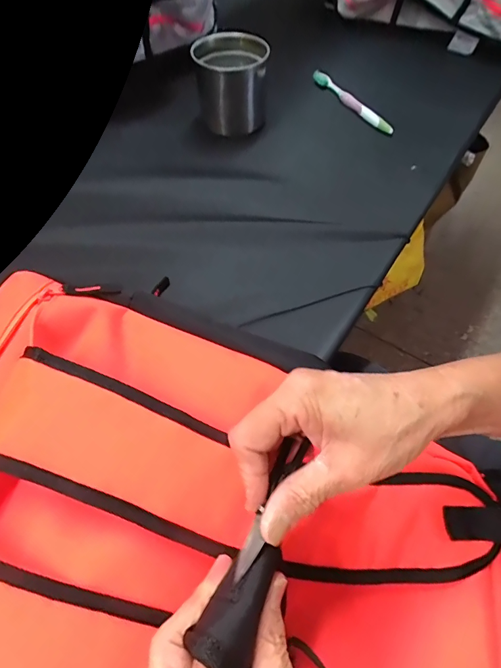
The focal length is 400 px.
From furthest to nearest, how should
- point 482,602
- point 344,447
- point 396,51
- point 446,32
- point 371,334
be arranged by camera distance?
point 371,334 > point 396,51 > point 446,32 > point 482,602 > point 344,447

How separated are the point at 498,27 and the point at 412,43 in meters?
0.16

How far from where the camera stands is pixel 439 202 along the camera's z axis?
1.07 m

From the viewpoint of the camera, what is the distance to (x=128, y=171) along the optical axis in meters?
0.55

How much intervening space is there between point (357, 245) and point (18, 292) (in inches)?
13.78

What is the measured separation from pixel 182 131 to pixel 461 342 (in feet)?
3.65

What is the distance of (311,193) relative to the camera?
0.69m

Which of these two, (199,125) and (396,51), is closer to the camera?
(199,125)

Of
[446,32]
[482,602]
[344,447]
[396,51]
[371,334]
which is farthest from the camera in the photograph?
[371,334]

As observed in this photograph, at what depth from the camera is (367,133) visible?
1.961 feet

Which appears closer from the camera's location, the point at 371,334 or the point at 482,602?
the point at 482,602

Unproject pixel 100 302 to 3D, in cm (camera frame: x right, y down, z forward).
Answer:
(-13.2, -2.8, 35.1)

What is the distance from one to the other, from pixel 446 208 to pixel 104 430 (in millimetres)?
1110

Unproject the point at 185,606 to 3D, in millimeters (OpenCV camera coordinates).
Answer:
(-35, 145, 213)

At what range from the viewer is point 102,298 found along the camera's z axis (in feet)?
1.17

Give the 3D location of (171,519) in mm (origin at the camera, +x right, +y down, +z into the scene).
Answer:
(-53, 124, 266)

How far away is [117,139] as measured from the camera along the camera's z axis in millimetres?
626

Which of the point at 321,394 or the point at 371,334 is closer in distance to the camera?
the point at 321,394

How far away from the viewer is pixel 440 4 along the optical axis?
2.400 ft

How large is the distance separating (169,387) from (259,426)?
0.407 ft

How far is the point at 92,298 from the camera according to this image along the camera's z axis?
35.1 cm

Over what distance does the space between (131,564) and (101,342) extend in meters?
0.17

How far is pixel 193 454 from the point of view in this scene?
0.29 m
